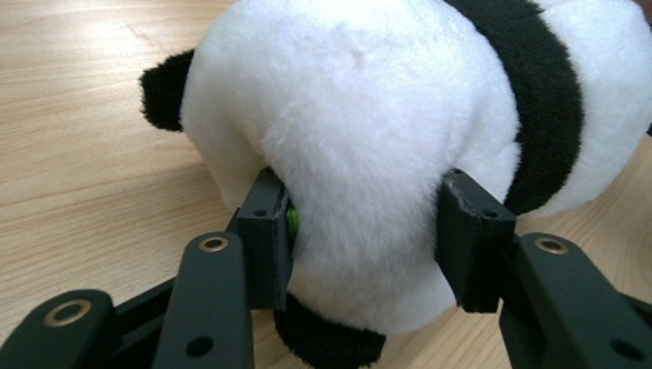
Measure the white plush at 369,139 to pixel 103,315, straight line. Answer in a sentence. I get 6.2cm.
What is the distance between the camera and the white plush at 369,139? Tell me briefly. About 8.0cm from the camera.
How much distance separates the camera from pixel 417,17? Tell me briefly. Depth: 10.6cm.
